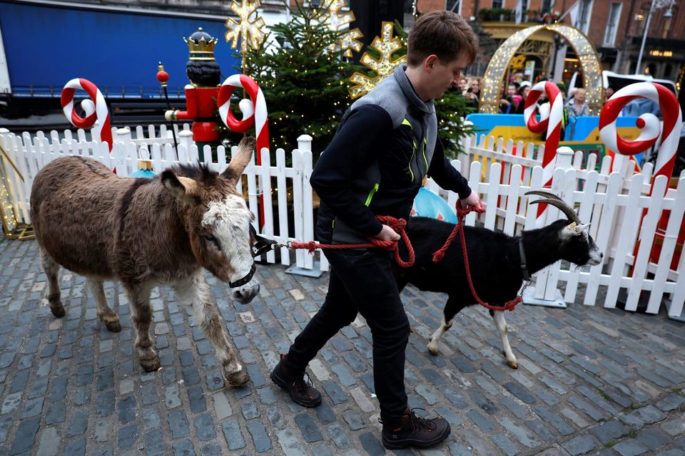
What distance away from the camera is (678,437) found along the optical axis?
8.93 ft

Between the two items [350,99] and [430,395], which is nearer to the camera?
[430,395]

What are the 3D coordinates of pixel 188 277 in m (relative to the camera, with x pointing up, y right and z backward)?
(-0.35, -1.08, -2.97)

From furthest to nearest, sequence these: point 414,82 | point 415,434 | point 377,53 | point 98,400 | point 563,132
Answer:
point 563,132 → point 377,53 → point 98,400 → point 415,434 → point 414,82

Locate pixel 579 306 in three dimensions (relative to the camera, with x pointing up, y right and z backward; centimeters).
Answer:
(-83, 249, -445)

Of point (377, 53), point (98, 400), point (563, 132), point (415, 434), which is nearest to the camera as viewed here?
point (415, 434)

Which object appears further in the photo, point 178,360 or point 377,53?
point 377,53

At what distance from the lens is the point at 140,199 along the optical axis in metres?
2.93

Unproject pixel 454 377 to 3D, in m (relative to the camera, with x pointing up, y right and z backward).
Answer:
(-1.16, 0.86, -3.27)

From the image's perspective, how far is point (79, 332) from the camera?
3842mm

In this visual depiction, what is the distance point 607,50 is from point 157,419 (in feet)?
140

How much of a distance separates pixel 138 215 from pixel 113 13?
58.2 ft

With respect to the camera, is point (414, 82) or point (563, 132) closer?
point (414, 82)

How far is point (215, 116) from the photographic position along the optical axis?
5.91 m

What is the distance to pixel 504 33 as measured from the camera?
101 feet

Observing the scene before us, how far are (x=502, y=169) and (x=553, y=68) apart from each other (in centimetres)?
2999

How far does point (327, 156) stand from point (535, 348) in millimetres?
2778

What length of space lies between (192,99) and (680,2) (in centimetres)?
4676

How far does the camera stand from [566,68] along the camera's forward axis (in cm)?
3234

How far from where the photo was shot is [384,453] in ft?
8.38

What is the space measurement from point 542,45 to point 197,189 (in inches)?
1120

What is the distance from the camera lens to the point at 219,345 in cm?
304

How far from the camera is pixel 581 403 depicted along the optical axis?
9.86 ft
